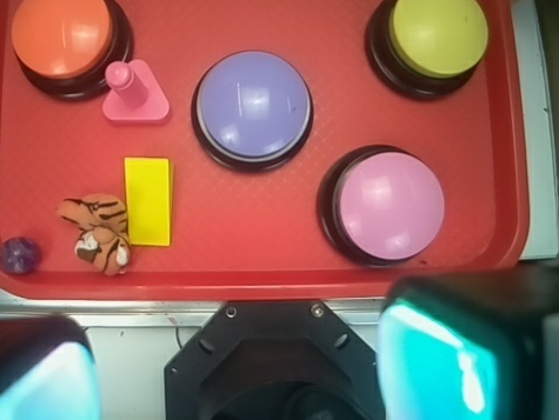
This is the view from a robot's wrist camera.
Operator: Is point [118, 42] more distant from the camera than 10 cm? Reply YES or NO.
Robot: YES
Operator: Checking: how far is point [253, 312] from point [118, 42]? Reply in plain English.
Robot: About 20.8 cm apart.
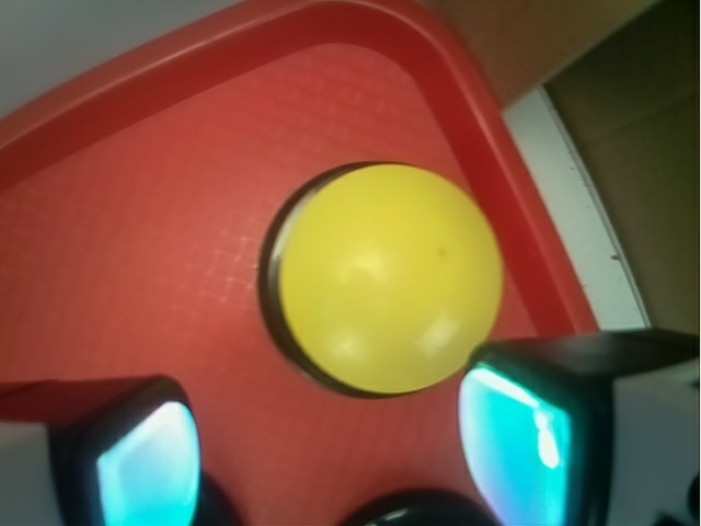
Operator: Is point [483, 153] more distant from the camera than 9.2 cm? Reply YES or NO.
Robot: YES
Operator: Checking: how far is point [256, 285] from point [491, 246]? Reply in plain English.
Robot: About 8.3 cm apart.
